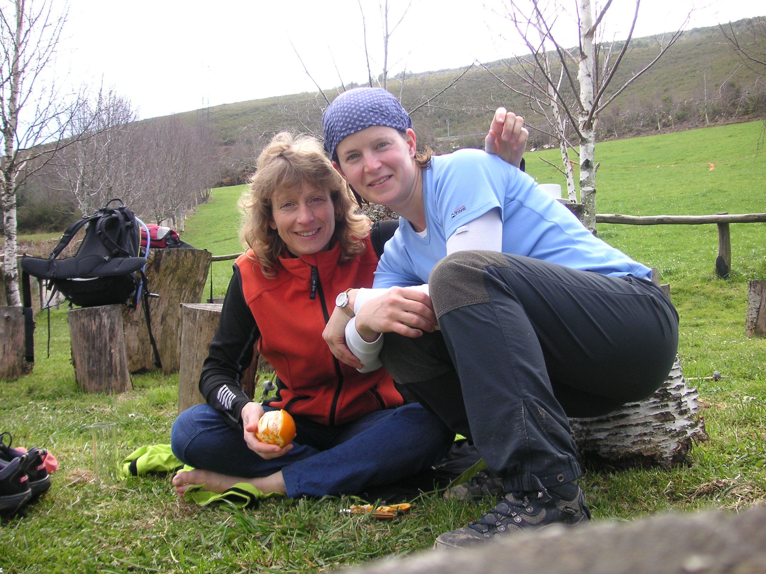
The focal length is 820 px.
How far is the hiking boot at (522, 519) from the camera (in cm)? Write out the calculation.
Opposite edges: (434, 543), (589, 510)
Actual size across the view ≈ 27.8 cm
Size in pixels = sqrt((589 - 434)^2 + (543 - 510)^2) = 158 px
Depth = focal length * actual size / size in pixels = 820 * 27.8 / 158 = 144.3 cm
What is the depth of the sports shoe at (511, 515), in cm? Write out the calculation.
Opposite edges: (434, 544), (589, 511)
Actual size across the view ≈ 27.9 cm
Size in pixels = sqrt((589 - 434)^2 + (544 - 511)^2) = 158 px
Depth = focal length * actual size / size in pixels = 820 * 27.9 / 158 = 144.8 cm
